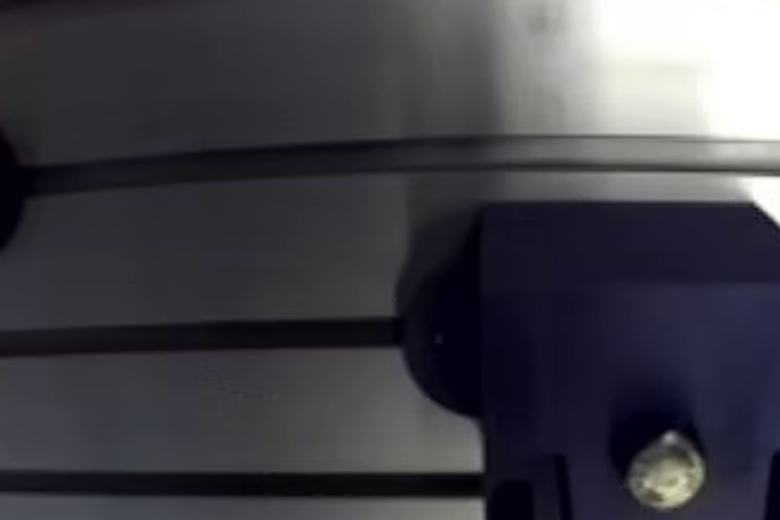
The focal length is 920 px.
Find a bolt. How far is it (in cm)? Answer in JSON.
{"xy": [669, 463], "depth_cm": 18.3}
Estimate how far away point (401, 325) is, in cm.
25.7
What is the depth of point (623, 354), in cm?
18.1
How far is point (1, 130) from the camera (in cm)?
22.5
